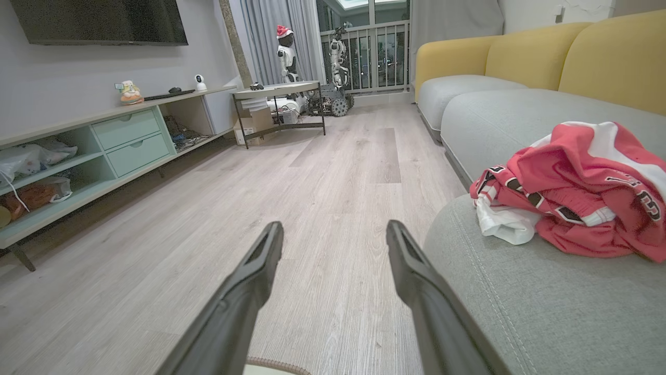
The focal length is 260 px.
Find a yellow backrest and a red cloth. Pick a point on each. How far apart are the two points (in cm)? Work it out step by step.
Yellow backrest: at (614, 72), depth ≈ 104.1 cm
Red cloth: at (586, 177), depth ≈ 26.5 cm
Offset in the image plane ≈ 103.8 cm
Depth offset = 104.1 - 26.5 = 77.6 cm
Total distance = √(offset in the image plane² + depth offset²) = √(103.8² + 77.6²) = 129.6 cm
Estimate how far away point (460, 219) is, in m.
0.449
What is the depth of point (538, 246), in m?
0.330
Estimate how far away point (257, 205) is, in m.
1.318
